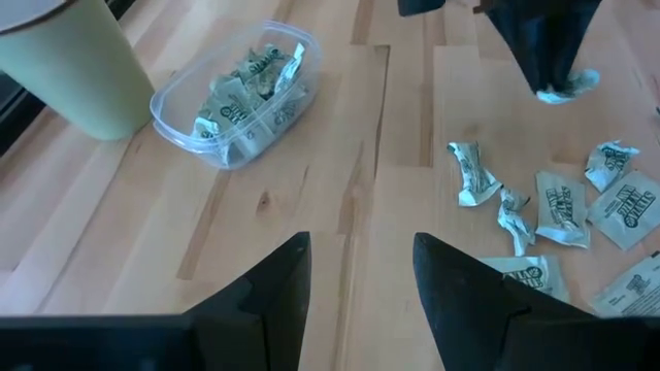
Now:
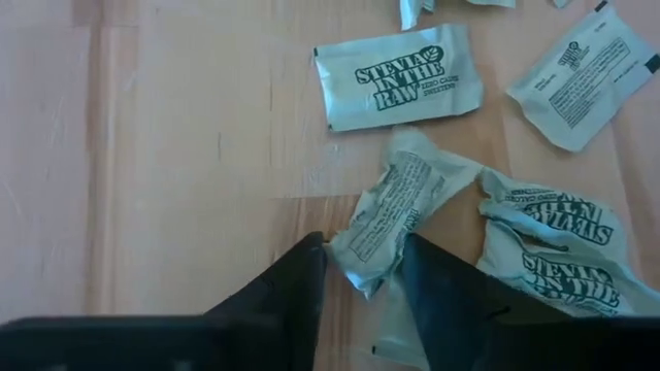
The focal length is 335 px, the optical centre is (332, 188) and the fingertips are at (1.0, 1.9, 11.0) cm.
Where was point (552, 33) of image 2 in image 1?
[619, 267]
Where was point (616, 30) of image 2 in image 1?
out of view
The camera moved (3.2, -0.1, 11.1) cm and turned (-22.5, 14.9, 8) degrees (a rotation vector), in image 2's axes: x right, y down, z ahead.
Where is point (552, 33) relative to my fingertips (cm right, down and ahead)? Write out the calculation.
In image 1: (619, 267)
Lens distortion: small
Corrected for the turn = (619, 267) rotated by (22.5, -14.9, -8) degrees = (493, 102)
Shift in y = 102 − 33 = 69 px
Pixels from centre = 102 − 188 = -86 px
Depth = (focal length × move down − pixels from centre × move ahead) / shift = (335 × (-0.1) − (-86) × 11.1) / 69 = (-33.5 − (-954.6)) / 69 = 921.1 / 69 = 13.3 cm
Right of the camera = (x − centre x) × depth / focal length = (552 − 332) × 13.3 / 335 = 8.7 cm
Down from the camera = (y − centre y) × depth / focal length = (33 − 188) × 13.3 / 335 = -6.2 cm
From the fingertips = (right, down, depth) − fingertips = (8.7, -6.2, 13.3) − (1.0, 1.9, 11.0) = (7.7, -8.1, 2.3) cm
Would the fingertips close on that exact spot? no
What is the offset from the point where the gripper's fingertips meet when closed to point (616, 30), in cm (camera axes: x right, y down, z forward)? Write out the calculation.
In image 1: out of view, so can't triangulate
Depth by eye ≈ 13.0 cm
Right of the camera = (x − centre x) × depth / focal length = (616 − 332) × 13.0 / 335 = 11.0 cm
Down from the camera = (y − centre y) × depth / focal length = (30 − 188) × 13.0 / 335 = -6.1 cm
From the fingertips = (right, down, depth) − fingertips = (11.0, -6.1, 13.0) − (1.0, 1.9, 11.0) = (10.0, -8.0, 2.0) cm
Would the fingertips close on that exact spot? no
